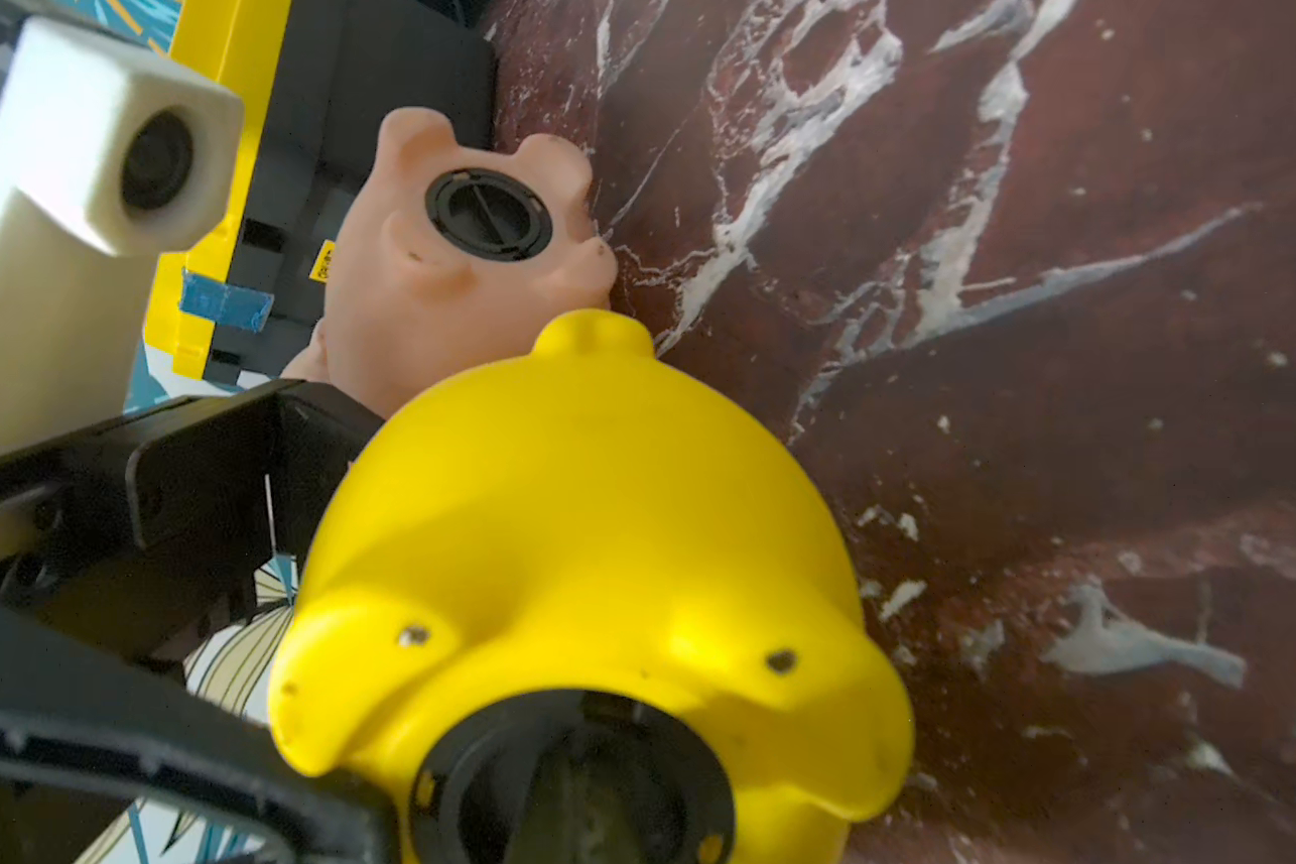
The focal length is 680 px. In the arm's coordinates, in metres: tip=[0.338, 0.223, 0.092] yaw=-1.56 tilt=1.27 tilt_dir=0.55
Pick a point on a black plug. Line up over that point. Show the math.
Black plug: at (669, 809)
Spot straight below the gripper: (571, 786)
Gap right in the picture ≈ 0.010 m
Gap up in the picture ≈ -0.003 m
Picture right, in the arm's axes = (cos(yaw), sin(yaw)) = (cos(-1.56), sin(-1.56)) = (0.011, -1.000)
Picture up, in the arm's axes = (-sin(yaw), cos(yaw)) = (1.000, 0.011)
Move = gap right × picture right + gap up × picture up = 0.010 × (0.011, -1.000) + (-0.003) × (1.000, 0.011) = (-0.003, -0.010) m
Goal = tip + move = (0.338, 0.223) + (-0.003, -0.010) = (0.335, 0.213) m
Distance to move = √((-0.003)² + (-0.010)²) = 0.010 m
Lined up before moving (within 0.02 m)? 0.010 < 0.02, so yes
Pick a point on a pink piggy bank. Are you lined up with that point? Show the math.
Pink piggy bank: at (455, 264)
Spot straight below the gripper: (571, 786)
Gap right in the picture ≈ -0.066 m
Gap up in the picture ≈ 0.129 m
Picture right, in the arm's axes = (cos(yaw), sin(yaw)) = (cos(-1.56), sin(-1.56)) = (0.011, -1.000)
Picture up, in the arm's axes = (-sin(yaw), cos(yaw)) = (1.000, 0.011)
Move = gap right × picture right + gap up × picture up = -0.066 × (0.011, -1.000) + 0.129 × (1.000, 0.011) = (0.128, 0.067) m
Goal = tip + move = (0.338, 0.223) + (0.128, 0.067) = (0.466, 0.290) m
Distance to move = √(0.128² + 0.067²) = 0.144 m
Lined up (within 0.02 m)? 0.144 ≥ 0.02, so no
